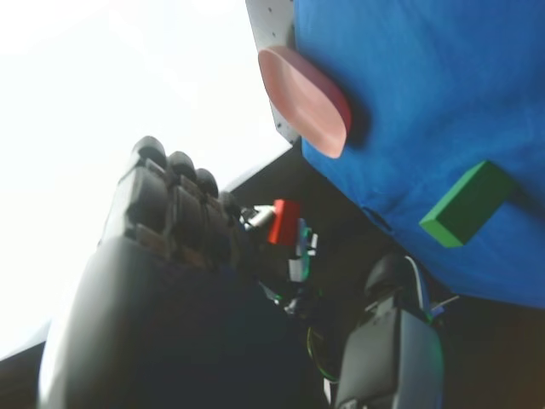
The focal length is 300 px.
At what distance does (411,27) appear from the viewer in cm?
15.8

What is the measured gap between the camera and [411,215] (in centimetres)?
33.9

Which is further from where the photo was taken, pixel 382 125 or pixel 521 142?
pixel 382 125

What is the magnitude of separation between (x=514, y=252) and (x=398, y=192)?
0.124 metres

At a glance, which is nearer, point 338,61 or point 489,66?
point 489,66

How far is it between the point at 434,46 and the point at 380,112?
85 mm

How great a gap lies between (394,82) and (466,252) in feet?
0.687

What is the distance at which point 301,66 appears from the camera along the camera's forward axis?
0.254 m

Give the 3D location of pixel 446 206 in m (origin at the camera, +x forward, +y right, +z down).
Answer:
(0.181, 0.104, -0.016)

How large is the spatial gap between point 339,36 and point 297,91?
0.142 meters

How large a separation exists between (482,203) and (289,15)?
206mm

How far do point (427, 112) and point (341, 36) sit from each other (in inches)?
3.25

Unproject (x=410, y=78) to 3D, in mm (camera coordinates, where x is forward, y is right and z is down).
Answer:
(185, 85, -99)

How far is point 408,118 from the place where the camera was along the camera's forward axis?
21.8cm

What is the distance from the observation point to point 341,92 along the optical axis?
26.1 cm

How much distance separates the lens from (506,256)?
0.261 m

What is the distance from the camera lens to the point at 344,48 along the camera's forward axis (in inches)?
8.40

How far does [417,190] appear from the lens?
0.285 metres

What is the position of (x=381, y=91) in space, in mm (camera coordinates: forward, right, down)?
(219, 77, -106)

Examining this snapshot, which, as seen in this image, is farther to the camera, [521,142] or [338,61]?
[338,61]

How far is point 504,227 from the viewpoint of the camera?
0.230m
